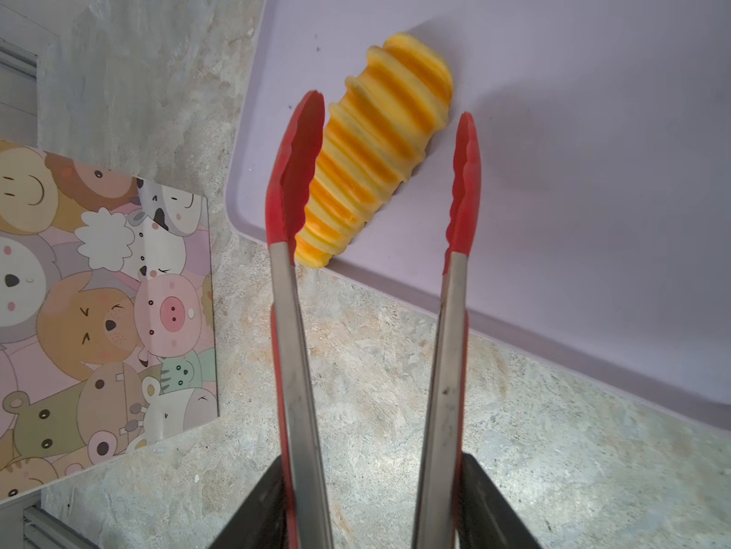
(1) Is the distance from the camera to the paper bag located at (69,309) smaller than the distance from the camera to the surface at (620,277)?
A. Yes
B. No
Solution: B
(2) Say which is more distant from the camera: the lilac tray located at (615,190) or the surface at (50,24).
A. the surface at (50,24)
B. the lilac tray located at (615,190)
Solution: A
(3) Tell me if the surface at (390,341) is farther away than the striped loaf located at (378,152).
A. Yes
B. No
Solution: A
(4) What is the depth value of the surface at (717,402)?
A. 188 millimetres
B. 133 millimetres
Solution: B
